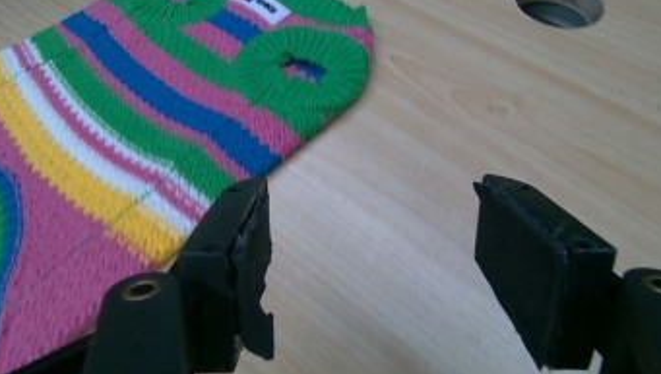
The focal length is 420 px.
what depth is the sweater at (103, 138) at 195 millimetres
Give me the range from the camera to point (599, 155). 186 millimetres
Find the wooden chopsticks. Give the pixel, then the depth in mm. Not visible
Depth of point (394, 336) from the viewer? 150 millimetres
